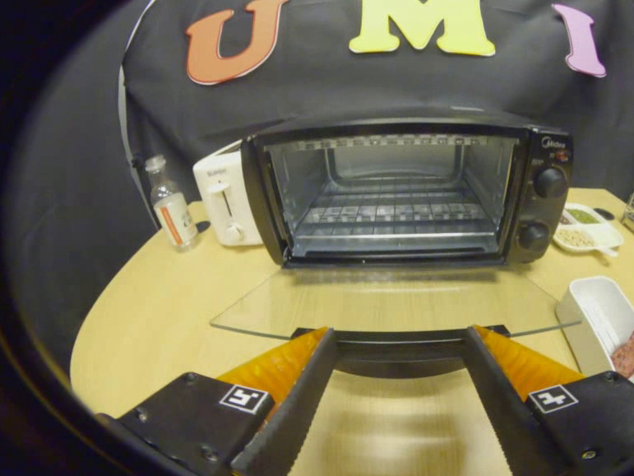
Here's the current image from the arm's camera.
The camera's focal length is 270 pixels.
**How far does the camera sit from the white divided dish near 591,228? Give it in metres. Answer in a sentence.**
The camera sees the white divided dish near 591,228 at a depth of 0.252 metres.

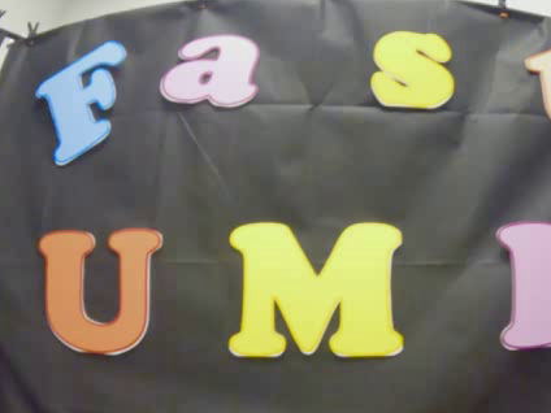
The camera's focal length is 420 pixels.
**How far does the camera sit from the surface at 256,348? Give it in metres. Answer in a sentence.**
The camera sees the surface at 256,348 at a depth of 0.788 metres.

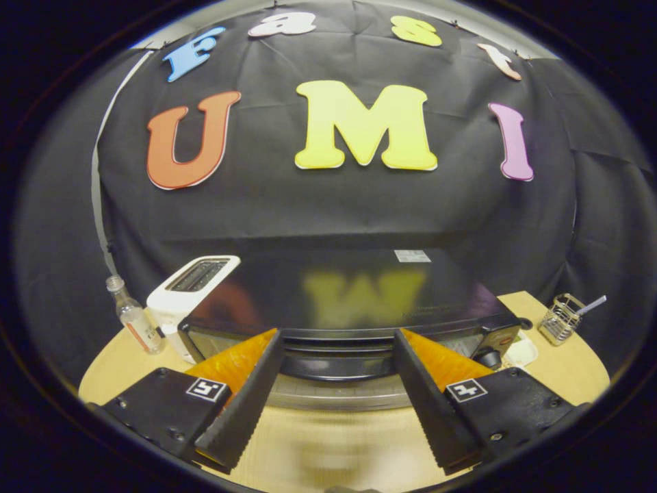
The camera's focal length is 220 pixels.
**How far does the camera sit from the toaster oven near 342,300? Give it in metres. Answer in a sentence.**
The camera sees the toaster oven near 342,300 at a depth of 0.205 metres.

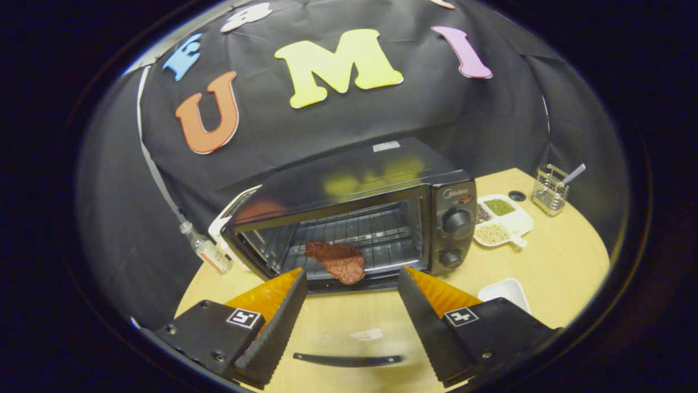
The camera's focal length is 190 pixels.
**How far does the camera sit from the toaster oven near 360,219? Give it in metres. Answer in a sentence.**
The camera sees the toaster oven near 360,219 at a depth of 0.387 metres.

